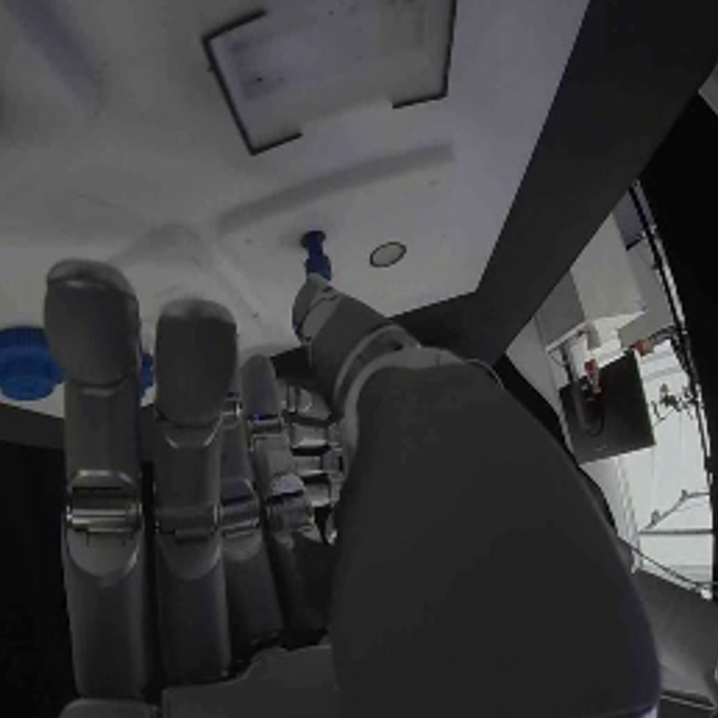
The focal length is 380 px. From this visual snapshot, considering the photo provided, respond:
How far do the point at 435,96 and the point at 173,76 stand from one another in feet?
0.269

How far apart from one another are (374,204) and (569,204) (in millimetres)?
146

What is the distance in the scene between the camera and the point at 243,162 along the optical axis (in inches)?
5.45

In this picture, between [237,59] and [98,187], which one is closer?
[237,59]

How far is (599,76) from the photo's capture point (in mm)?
132

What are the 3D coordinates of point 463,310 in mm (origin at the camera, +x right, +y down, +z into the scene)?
(100, -38, 353)

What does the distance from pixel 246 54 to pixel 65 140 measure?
0.220 feet

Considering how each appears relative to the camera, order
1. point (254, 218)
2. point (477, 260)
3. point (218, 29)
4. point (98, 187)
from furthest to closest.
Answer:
point (477, 260) > point (254, 218) > point (98, 187) > point (218, 29)

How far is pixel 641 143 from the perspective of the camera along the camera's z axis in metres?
0.179

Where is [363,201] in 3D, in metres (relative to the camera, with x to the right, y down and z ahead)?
(0.002, -0.058, 0.170)

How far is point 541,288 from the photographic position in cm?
35.3

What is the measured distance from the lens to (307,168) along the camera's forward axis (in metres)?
0.152

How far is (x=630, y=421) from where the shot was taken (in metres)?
1.390

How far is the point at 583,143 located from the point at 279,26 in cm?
16.9

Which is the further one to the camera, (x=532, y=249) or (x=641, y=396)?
(x=641, y=396)

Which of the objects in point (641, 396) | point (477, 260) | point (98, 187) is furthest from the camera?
point (641, 396)

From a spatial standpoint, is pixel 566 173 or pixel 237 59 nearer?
pixel 237 59

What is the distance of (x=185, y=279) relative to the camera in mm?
183

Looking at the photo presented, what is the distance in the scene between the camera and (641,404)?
1.340 m

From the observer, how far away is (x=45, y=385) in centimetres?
17.8

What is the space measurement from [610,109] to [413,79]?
122 mm

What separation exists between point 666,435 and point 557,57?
13.039ft

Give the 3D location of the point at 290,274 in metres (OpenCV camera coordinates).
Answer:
(-0.038, -0.039, 0.209)
